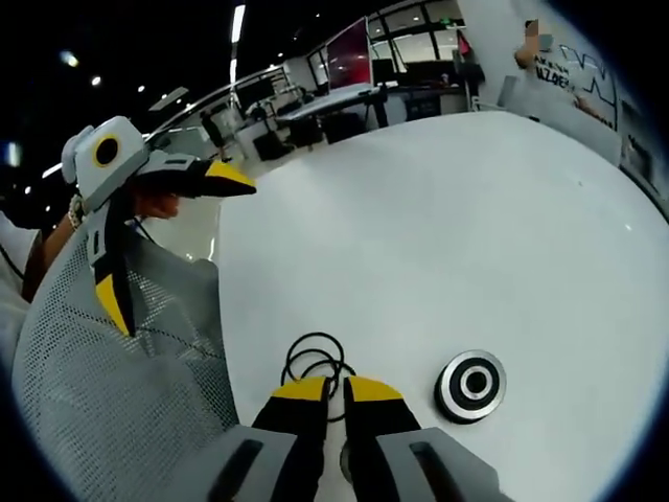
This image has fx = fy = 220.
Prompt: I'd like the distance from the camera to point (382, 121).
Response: 59.0 centimetres

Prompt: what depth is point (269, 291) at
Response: 20.6 centimetres

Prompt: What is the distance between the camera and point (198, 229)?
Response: 191.9 centimetres

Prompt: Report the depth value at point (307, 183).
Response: 34.5 centimetres

